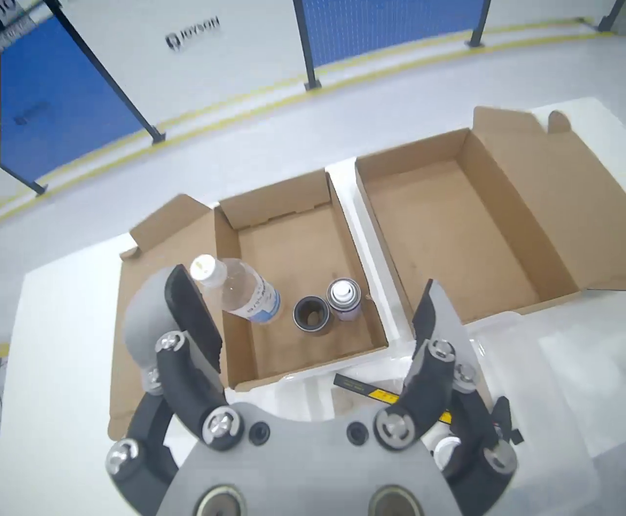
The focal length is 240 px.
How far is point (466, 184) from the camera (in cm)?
42.5
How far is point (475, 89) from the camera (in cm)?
159.9
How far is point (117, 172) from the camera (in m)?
2.083
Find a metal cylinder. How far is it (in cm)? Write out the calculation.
Position in the image: (342, 294)
Endpoints: (327, 299), (360, 299)
Size in pixels = 360 - 327 = 33 px
True size ≈ 4.1 cm
Depth = focal length * true size / size in pixels = 240 * 4.1 / 33 = 29.8 cm
